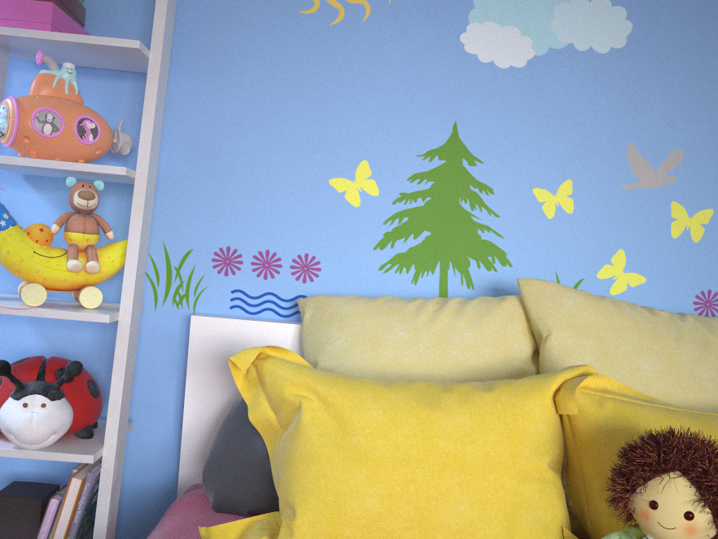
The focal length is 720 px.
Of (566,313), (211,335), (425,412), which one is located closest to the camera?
(425,412)

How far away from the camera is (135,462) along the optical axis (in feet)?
5.88

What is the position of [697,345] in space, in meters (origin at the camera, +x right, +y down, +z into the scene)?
(0.72, 0.16, 1.52)

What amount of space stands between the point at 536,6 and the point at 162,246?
1094mm

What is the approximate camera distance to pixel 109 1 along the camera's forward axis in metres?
1.77

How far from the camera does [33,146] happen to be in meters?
1.52

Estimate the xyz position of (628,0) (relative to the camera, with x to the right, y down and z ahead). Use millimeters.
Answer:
(666, -663, 1796)

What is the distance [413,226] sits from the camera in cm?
180

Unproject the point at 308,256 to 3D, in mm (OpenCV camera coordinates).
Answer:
(-124, -33, 1792)

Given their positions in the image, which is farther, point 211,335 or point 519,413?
point 211,335

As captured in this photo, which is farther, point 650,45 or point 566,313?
point 650,45

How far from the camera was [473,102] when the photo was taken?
1.79 meters

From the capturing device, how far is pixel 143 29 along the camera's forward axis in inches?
69.7

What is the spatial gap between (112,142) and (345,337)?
694 millimetres

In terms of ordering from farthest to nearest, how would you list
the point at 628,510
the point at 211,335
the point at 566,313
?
1. the point at 211,335
2. the point at 566,313
3. the point at 628,510

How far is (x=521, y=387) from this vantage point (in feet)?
4.02

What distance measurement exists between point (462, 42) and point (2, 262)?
3.83 ft

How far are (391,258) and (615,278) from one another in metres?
0.57

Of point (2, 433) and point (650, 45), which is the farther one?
point (650, 45)

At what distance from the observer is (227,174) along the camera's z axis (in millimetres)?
1782

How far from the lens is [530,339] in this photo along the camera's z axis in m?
1.57

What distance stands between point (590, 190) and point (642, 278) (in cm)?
26

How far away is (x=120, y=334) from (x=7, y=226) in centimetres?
31
